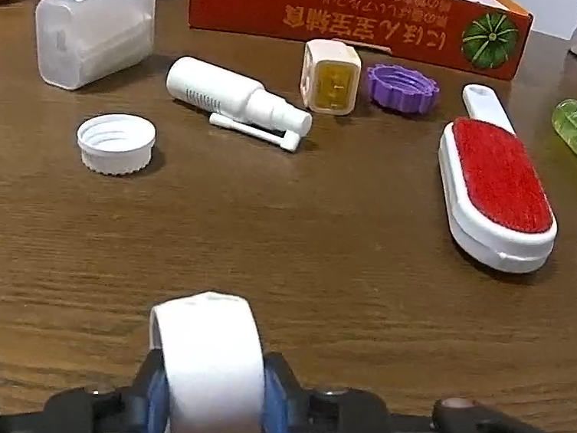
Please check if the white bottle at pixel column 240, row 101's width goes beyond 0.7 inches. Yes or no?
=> Yes
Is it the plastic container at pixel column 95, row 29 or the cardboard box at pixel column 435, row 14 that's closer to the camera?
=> The plastic container
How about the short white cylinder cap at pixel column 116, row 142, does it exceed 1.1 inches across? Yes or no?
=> Yes
